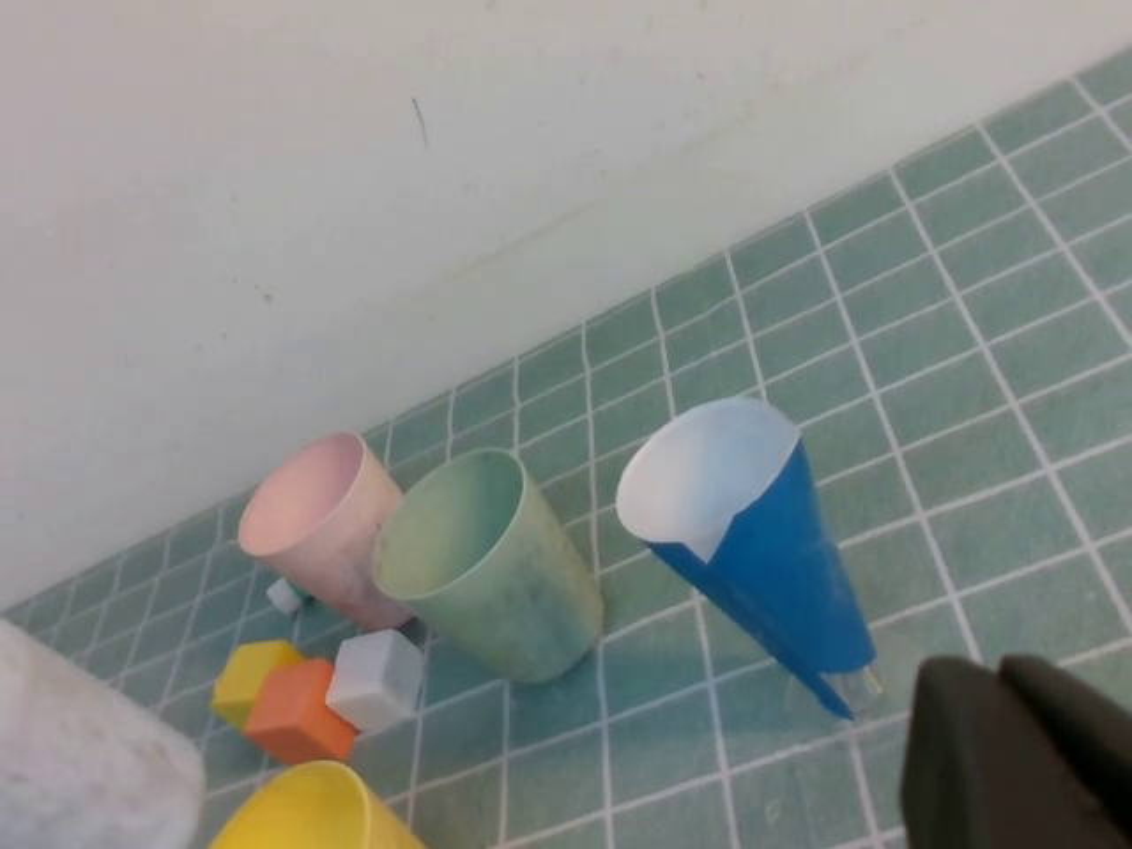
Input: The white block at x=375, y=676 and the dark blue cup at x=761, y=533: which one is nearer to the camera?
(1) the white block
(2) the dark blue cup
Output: 2
